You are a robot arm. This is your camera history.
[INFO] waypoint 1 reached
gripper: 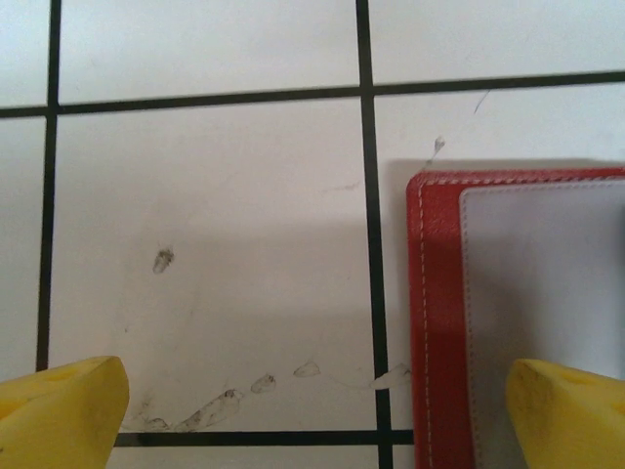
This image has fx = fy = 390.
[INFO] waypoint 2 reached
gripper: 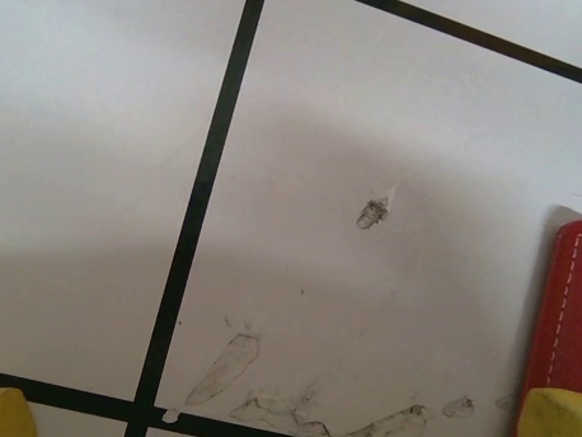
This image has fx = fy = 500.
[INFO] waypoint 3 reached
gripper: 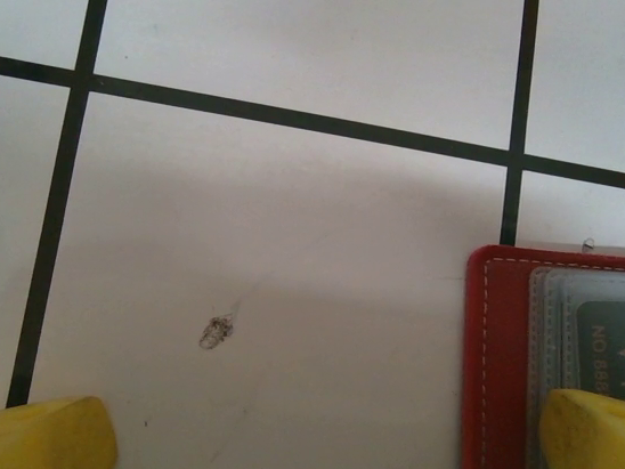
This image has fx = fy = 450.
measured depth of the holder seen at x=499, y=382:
0.10 m
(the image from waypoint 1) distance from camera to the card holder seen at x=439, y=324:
0.11 m
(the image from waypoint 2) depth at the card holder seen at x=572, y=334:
0.12 m
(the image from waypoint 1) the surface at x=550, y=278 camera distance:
0.11 m
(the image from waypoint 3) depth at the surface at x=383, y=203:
0.10 m
